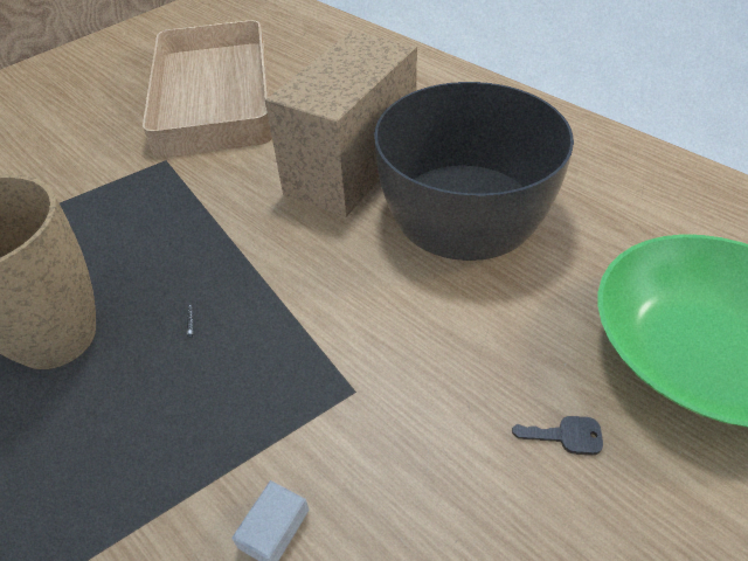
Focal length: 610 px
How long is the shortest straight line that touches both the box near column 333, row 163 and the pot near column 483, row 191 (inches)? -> 0.4
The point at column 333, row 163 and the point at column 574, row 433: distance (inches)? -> 9.4
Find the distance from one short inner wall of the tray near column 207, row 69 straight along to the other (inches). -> 7.4
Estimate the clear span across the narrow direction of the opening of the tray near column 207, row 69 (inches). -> 4.1
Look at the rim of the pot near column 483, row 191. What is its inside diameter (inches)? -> 5.1
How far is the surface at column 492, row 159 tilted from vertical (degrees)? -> 20
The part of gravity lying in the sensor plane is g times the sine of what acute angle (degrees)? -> 43
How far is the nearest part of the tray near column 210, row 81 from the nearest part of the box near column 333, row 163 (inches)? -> 2.1
